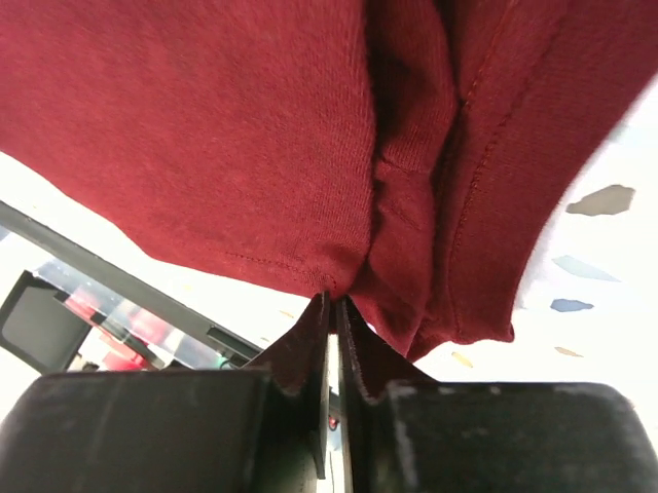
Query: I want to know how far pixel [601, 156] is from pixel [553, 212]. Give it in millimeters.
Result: 18 millimeters
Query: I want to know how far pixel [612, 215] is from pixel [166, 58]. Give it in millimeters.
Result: 107 millimeters
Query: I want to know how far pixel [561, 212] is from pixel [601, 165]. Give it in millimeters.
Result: 15 millimeters
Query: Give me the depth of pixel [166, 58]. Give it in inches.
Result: 3.9 inches
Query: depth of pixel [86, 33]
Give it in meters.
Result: 0.102 meters
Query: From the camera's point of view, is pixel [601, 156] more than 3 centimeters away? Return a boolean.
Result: true
